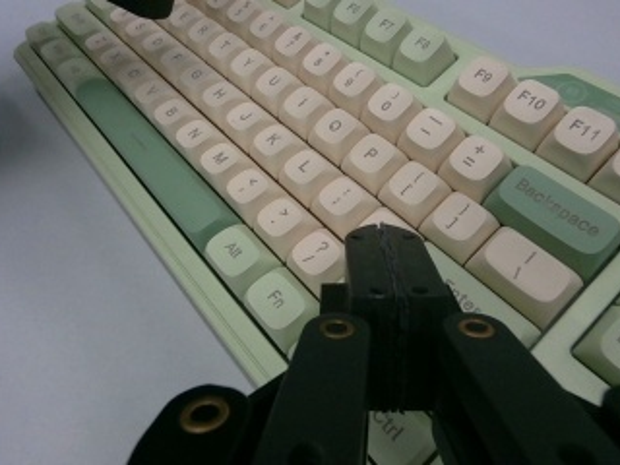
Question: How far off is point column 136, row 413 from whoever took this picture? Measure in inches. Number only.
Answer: 5.9

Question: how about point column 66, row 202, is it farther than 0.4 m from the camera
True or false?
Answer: false

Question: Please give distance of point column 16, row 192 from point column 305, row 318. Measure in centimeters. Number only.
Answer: 17.9

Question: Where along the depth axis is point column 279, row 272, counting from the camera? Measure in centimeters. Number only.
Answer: 13.3

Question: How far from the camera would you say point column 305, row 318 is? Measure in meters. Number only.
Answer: 0.123

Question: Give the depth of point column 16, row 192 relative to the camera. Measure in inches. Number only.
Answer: 8.6

